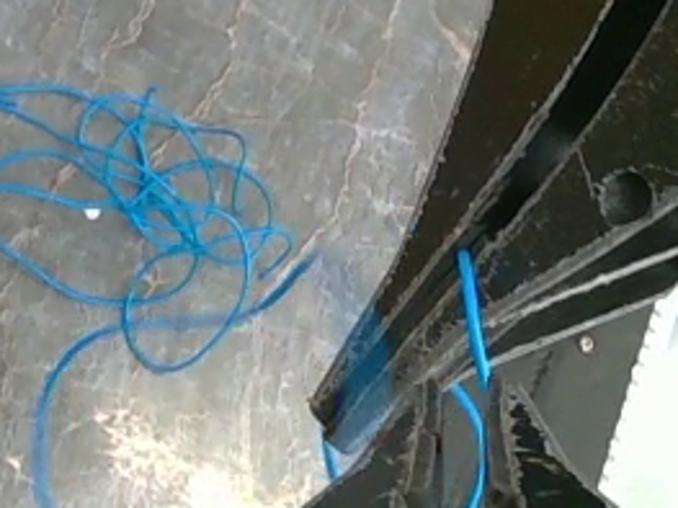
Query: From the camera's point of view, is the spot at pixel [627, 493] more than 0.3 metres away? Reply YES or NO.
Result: YES
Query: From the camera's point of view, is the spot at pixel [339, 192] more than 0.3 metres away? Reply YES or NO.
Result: YES
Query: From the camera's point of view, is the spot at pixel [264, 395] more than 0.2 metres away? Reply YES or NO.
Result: YES
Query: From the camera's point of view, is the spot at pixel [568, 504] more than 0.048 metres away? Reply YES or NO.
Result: YES
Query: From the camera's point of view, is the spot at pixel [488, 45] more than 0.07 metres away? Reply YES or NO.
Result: YES
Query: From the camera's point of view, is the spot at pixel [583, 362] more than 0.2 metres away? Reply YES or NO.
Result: YES
